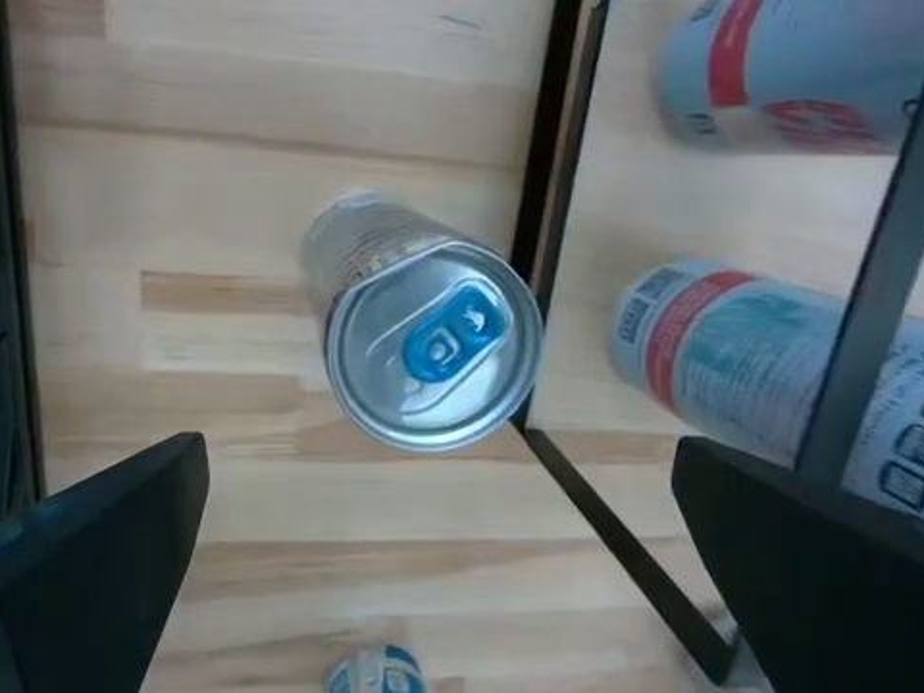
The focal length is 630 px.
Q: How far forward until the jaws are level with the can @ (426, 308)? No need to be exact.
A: 4 cm forward.
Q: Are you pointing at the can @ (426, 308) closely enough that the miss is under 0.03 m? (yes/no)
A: yes
